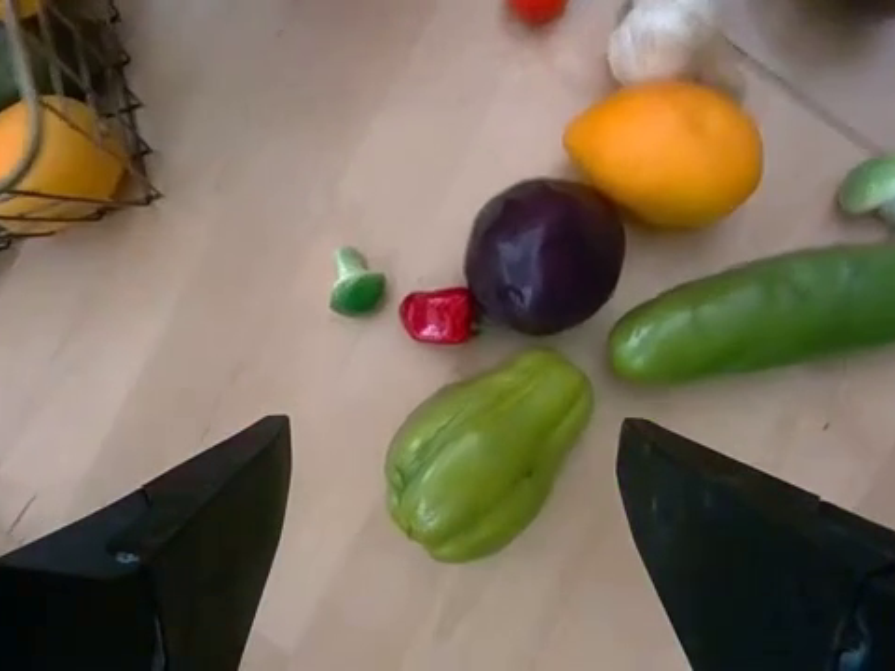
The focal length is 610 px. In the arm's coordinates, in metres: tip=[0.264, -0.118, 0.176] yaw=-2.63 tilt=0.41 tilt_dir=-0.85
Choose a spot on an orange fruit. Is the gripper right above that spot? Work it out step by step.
Orange fruit: pixel (666, 153)
Going straight down, the gripper lands at: (438, 404)
Offset right in the picture ~ 0.091 m
Offset up in the picture ~ 0.098 m
Picture right, in the arm's axes = (cos(yaw), sin(yaw)) = (cos(-2.63), sin(-2.63)) = (-0.872, -0.490)
Picture up, in the arm's axes = (-sin(yaw), cos(yaw)) = (0.490, -0.872)
Move = offset right * picture right + offset up * picture up = 0.091 * (-0.872, -0.490) + 0.098 * (0.490, -0.872) = (-0.031, -0.130) m
Goal = tip + move = (0.264, -0.118) + (-0.031, -0.130) = (0.233, -0.248) m
Distance to move = sqrt((-0.031)**2 + (-0.130)**2) = 0.134 m
Lined up (within 0.02 m)? 0.134 >= 0.02, so no
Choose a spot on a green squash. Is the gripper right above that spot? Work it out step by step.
Green squash: pixel (487, 453)
Going straight down, the gripper lands at: (438, 404)
Offset right in the picture ~ 0.019 m
Offset up in the picture ~ -0.019 m
Picture right, in the arm's axes = (cos(yaw), sin(yaw)) = (cos(-2.63), sin(-2.63)) = (-0.872, -0.490)
Picture up, in the arm's axes = (-sin(yaw), cos(yaw)) = (0.490, -0.872)
Move = offset right * picture right + offset up * picture up = 0.019 * (-0.872, -0.490) + (-0.019) * (0.490, -0.872) = (-0.026, 0.007) m
Goal = tip + move = (0.264, -0.118) + (-0.026, 0.007) = (0.238, -0.111) m
Distance to move = sqrt((-0.026)**2 + 0.007**2) = 0.027 m
Lined up (within 0.02 m)? 0.027 >= 0.02, so no
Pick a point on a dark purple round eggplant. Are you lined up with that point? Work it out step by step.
Dark purple round eggplant: pixel (543, 252)
Going straight down, the gripper lands at: (438, 404)
Offset right in the picture ~ 0.042 m
Offset up in the picture ~ 0.061 m
Picture right, in the arm's axes = (cos(yaw), sin(yaw)) = (cos(-2.63), sin(-2.63)) = (-0.872, -0.490)
Picture up, in the arm's axes = (-sin(yaw), cos(yaw)) = (0.490, -0.872)
Move = offset right * picture right + offset up * picture up = 0.042 * (-0.872, -0.490) + 0.061 * (0.490, -0.872) = (-0.007, -0.074) m
Goal = tip + move = (0.264, -0.118) + (-0.007, -0.074) = (0.257, -0.192) m
Distance to move = sqrt((-0.007)**2 + (-0.074)**2) = 0.074 m
Lined up (within 0.02 m)? 0.074 >= 0.02, so no
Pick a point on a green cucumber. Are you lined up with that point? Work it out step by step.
Green cucumber: pixel (797, 310)
Going straight down, the gripper lands at: (438, 404)
Offset right in the picture ~ 0.142 m
Offset up in the picture ~ 0.037 m
Picture right, in the arm's axes = (cos(yaw), sin(yaw)) = (cos(-2.63), sin(-2.63)) = (-0.872, -0.490)
Picture up, in the arm's axes = (-sin(yaw), cos(yaw)) = (0.490, -0.872)
Move = offset right * picture right + offset up * picture up = 0.142 * (-0.872, -0.490) + 0.037 * (0.490, -0.872) = (-0.106, -0.102) m
Goal = tip + move = (0.264, -0.118) + (-0.106, -0.102) = (0.158, -0.220) m
Distance to move = sqrt((-0.106)**2 + (-0.102)**2) = 0.147 m
Lined up (within 0.02 m)? 0.147 >= 0.02, so no
